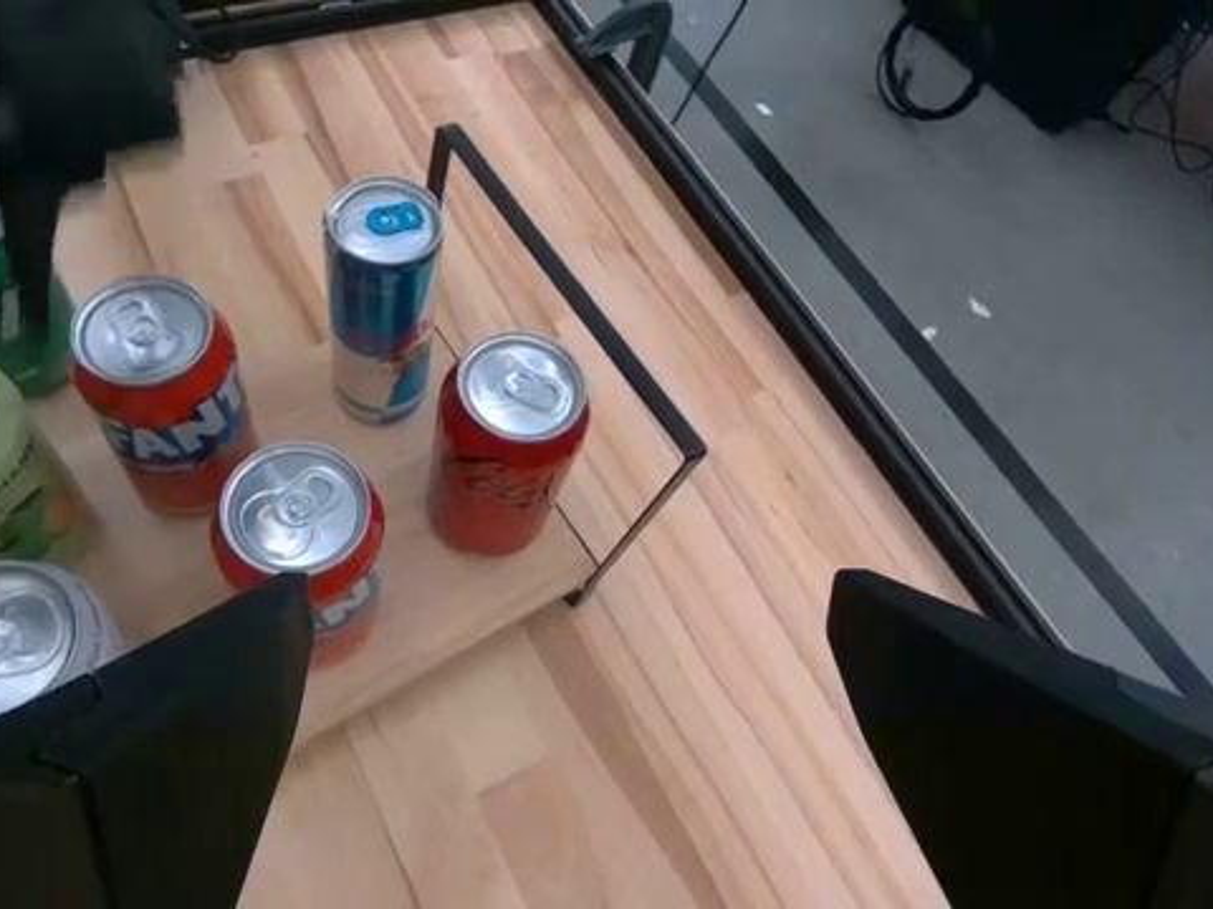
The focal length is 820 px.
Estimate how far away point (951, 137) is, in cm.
215.9
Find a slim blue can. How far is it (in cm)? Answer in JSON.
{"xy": [385, 218], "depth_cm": 36.2}
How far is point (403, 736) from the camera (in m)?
0.43
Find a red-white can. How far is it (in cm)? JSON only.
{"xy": [299, 521], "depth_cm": 30.1}
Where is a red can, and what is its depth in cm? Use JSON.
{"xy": [514, 407], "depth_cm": 33.9}
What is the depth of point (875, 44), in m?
2.33
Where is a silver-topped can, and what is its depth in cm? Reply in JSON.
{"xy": [13, 629], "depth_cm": 27.0}
